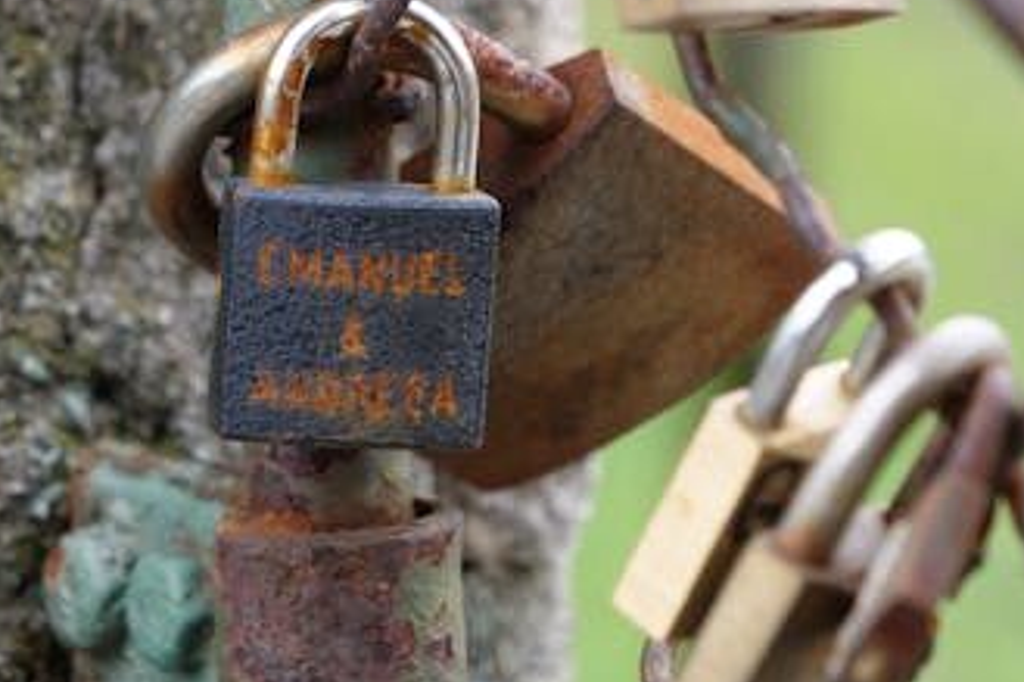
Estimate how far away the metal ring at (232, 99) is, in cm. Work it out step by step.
Endpoints: (156, 228), (547, 71)
Actual span ≈ 6.2 cm
Span in the image = √((547 - 156)² + (228 - 71)²) = 421 px
Focal length ≈ 5500 px
Distance = focal length · actual span / span in the image = 5500 · 6.2 / 421 = 81.0 cm
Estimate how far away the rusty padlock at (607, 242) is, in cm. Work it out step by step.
Endpoints: (439, 465), (784, 208)
Actual span ≈ 6.6 cm
Span in the image = √((784 - 439)² + (465 - 208)²) = 430 px
Distance = focal length · actual span / span in the image = 5500 · 6.6 / 430 = 84.4 cm
